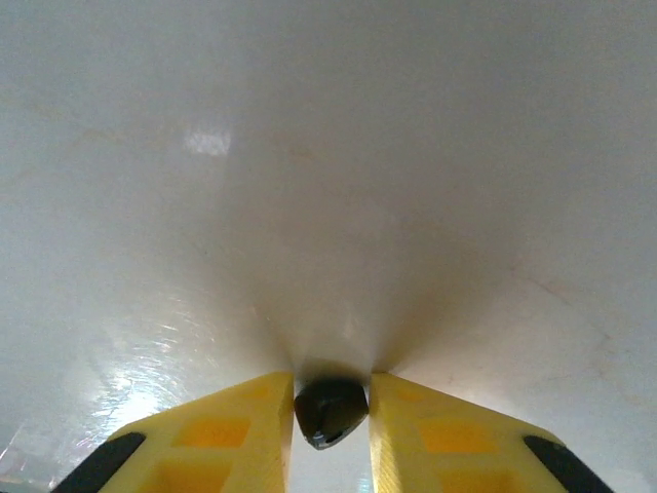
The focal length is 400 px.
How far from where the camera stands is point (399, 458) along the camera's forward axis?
5.8 centimetres

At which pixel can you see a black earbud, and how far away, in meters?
[331, 414], 0.089 meters

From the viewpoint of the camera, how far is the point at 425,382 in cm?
8.9

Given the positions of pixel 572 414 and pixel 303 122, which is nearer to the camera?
pixel 303 122

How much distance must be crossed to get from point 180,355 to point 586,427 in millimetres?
98

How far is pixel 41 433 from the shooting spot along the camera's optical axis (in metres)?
0.16

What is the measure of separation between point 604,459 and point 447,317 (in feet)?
0.25

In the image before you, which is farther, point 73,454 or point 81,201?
point 73,454

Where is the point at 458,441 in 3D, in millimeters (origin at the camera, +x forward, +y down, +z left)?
(67, 33, -22)

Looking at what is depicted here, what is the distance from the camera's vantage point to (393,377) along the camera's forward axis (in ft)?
0.28

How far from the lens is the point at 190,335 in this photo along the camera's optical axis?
8.7cm

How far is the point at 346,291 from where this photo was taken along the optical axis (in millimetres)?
70

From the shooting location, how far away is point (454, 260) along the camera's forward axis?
2.42 inches

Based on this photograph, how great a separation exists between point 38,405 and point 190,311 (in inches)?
3.73

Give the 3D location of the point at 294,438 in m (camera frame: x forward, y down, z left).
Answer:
(0.122, 0.058, 0.010)

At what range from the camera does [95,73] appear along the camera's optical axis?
0.156ft

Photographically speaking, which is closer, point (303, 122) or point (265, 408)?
point (303, 122)

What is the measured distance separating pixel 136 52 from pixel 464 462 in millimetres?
68

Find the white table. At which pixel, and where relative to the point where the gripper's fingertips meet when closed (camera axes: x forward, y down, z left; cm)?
(329, 154), offset (-4.3, -4.5, 0.1)
